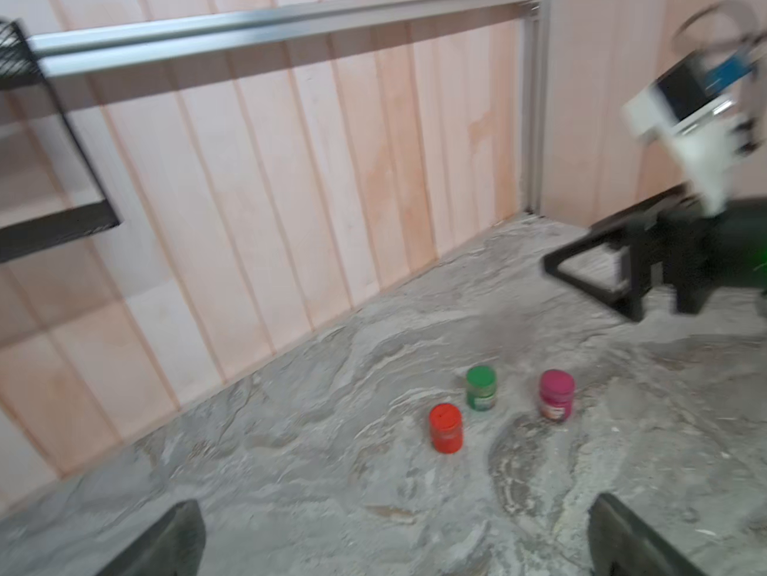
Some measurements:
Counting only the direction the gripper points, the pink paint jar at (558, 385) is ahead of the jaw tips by 24.3 centimetres.
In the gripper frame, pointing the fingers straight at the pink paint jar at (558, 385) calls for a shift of 16.1 centimetres right and 16.5 centimetres down.
